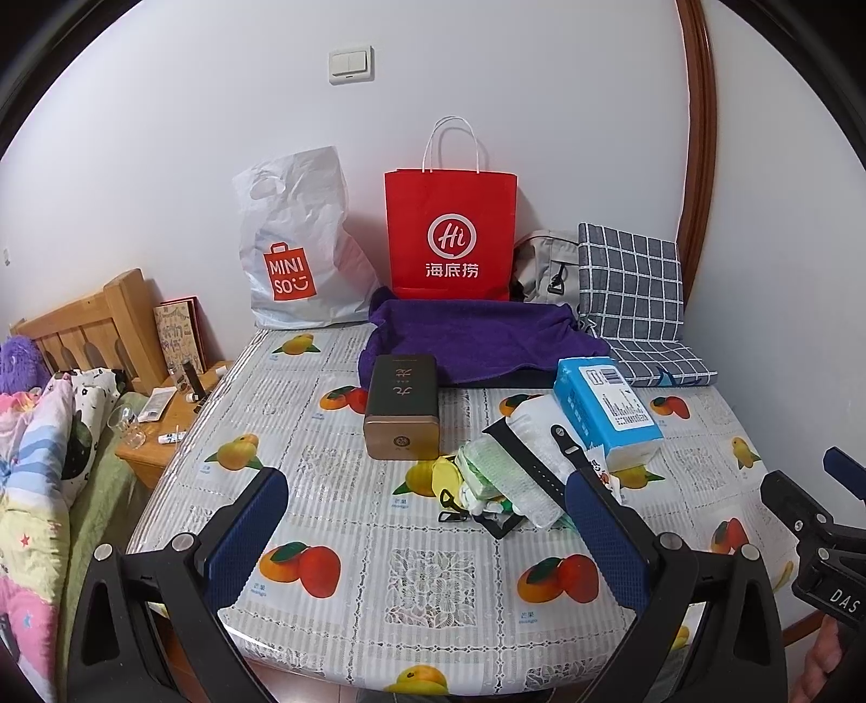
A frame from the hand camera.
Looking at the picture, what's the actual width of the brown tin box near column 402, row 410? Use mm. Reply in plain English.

The true width of the brown tin box near column 402, row 410 is 78 millimetres.

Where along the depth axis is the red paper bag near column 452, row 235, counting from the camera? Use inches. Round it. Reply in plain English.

Measured from the camera, the red paper bag near column 452, row 235 is 22 inches away.

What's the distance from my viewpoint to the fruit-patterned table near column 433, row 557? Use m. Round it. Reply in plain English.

The camera sees the fruit-patterned table near column 433, row 557 at a depth of 0.28 metres.

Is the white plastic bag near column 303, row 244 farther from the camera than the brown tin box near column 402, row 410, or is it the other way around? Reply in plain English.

Between the white plastic bag near column 303, row 244 and the brown tin box near column 402, row 410, the more distant from the lens is the white plastic bag.

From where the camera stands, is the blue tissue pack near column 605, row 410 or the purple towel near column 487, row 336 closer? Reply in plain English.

When the blue tissue pack near column 605, row 410 and the purple towel near column 487, row 336 are compared by distance to the camera, the closer is the blue tissue pack.

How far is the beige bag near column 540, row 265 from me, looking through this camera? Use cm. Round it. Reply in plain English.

Seen from the camera, the beige bag near column 540, row 265 lies at a depth of 60 centimetres.

